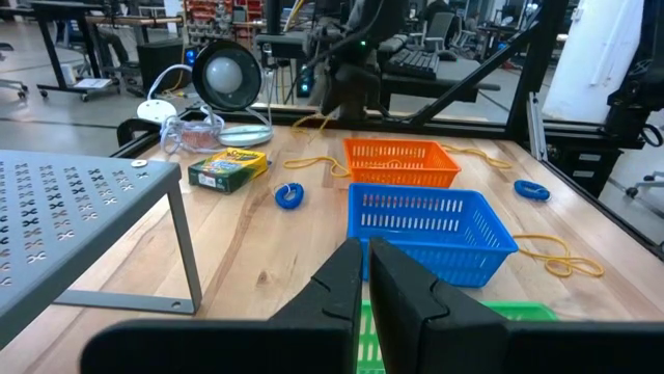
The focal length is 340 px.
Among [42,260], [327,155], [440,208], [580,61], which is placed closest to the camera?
[42,260]

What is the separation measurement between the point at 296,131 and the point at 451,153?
0.320 m

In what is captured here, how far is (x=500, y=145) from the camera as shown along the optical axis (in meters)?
0.709

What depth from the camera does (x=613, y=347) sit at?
35 millimetres

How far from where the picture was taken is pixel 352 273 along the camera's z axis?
0.077 m

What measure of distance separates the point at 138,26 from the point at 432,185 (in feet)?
15.349

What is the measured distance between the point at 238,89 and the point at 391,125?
34.3 cm

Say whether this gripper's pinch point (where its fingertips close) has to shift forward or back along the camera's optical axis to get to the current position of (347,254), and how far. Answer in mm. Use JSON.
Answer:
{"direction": "back", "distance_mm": 19}

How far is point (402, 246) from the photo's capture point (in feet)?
0.981

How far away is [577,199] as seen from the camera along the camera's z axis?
0.509 metres

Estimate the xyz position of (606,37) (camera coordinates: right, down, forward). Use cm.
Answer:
(279.5, -157.0, 342.1)

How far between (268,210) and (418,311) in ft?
1.269

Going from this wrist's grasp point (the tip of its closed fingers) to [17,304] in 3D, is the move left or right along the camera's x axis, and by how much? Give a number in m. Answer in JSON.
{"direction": "left", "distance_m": 0.125}

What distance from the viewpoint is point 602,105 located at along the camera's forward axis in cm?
356.7

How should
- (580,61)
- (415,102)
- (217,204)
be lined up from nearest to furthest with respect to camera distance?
1. (217,204)
2. (415,102)
3. (580,61)

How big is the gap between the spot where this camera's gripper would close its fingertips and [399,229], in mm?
305

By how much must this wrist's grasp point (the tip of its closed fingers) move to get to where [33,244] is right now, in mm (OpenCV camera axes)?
(-143, 5, 37)

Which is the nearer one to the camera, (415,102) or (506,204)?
(506,204)

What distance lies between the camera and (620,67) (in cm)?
350.5

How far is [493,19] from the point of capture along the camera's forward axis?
333.8 cm

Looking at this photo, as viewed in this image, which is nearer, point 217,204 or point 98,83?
point 217,204

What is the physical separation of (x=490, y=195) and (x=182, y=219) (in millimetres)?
435

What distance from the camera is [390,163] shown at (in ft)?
1.853

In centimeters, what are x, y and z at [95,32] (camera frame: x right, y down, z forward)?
(-252.1, -166.4, 350.5)

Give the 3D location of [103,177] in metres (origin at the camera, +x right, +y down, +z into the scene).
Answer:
(-0.143, -0.008, 0.205)

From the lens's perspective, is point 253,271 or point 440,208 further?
point 440,208

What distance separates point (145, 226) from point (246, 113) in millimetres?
402
